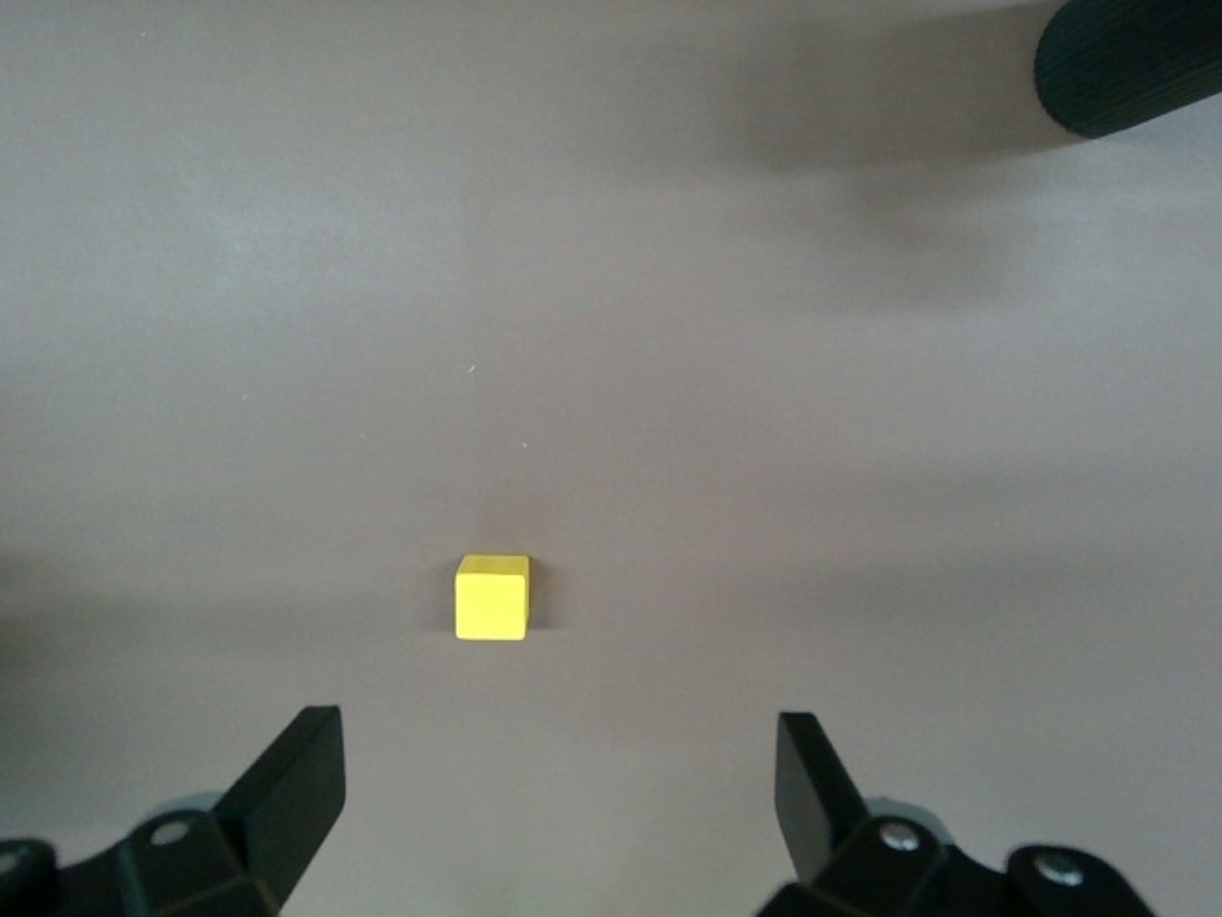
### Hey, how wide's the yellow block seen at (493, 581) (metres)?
The yellow block seen at (493, 581): about 0.05 m.

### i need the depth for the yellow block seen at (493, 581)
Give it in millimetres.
Looks like 527 mm.

